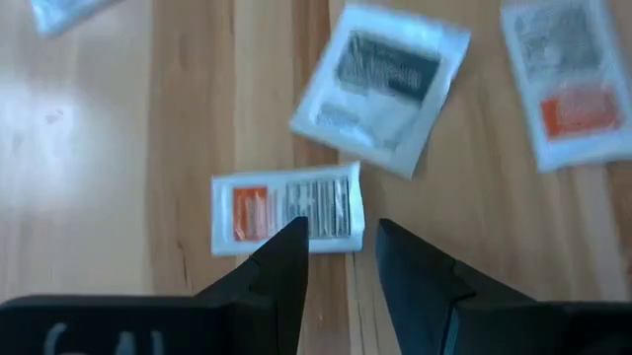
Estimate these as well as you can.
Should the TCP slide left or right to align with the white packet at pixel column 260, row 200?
Left.
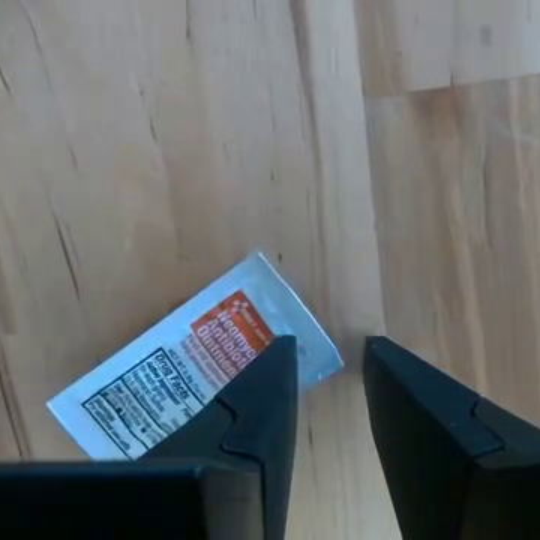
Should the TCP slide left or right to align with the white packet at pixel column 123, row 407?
Left.
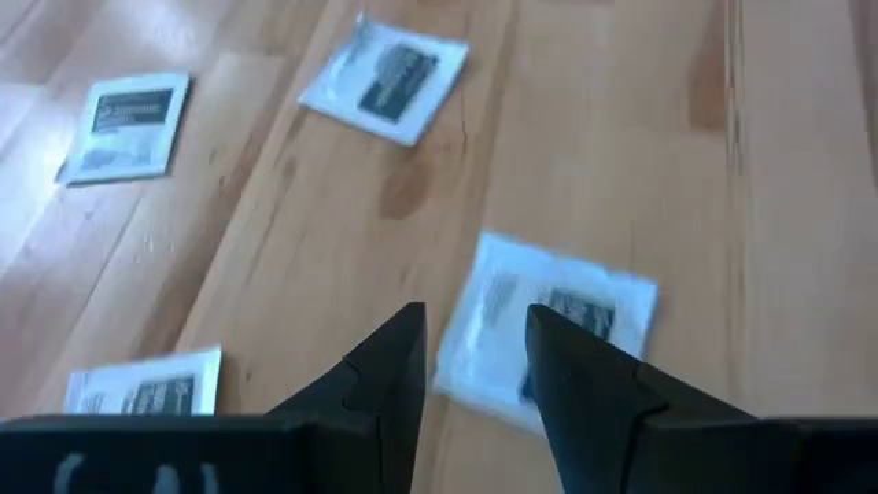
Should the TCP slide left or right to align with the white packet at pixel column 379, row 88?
Left.
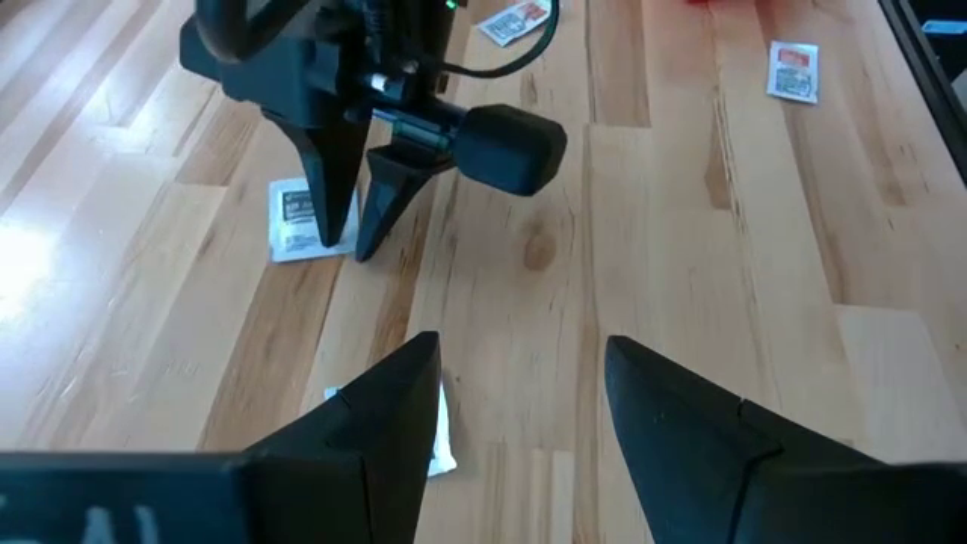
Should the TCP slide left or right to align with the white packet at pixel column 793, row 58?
Right.
